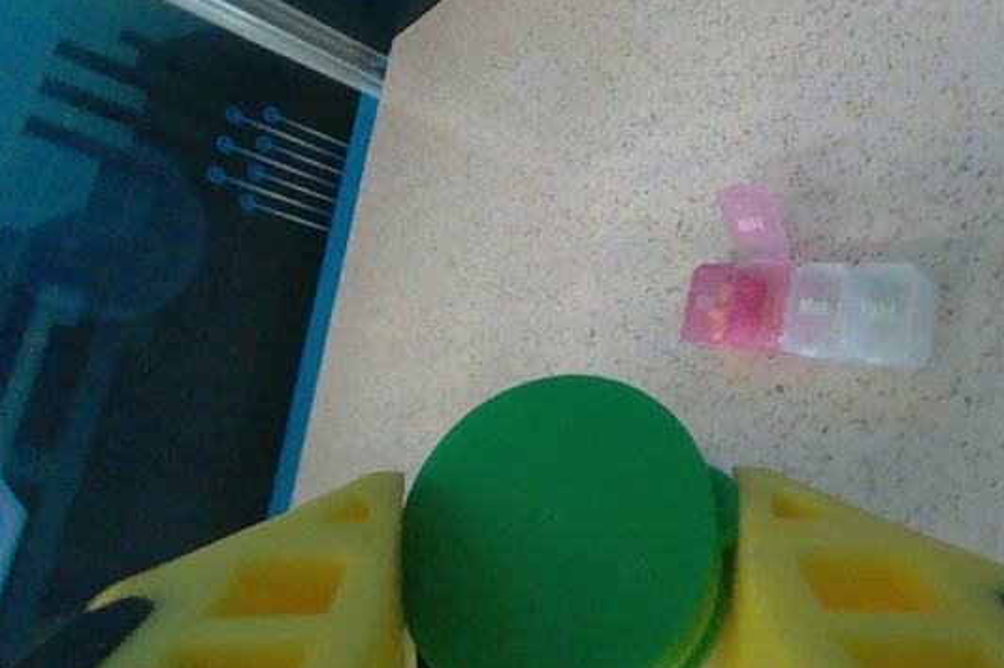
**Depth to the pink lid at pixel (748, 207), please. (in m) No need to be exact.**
about 0.33 m

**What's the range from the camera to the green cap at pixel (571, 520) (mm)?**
about 80 mm

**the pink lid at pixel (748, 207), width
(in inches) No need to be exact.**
about 1 in

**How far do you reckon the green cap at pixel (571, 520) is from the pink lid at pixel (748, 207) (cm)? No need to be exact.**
about 27 cm

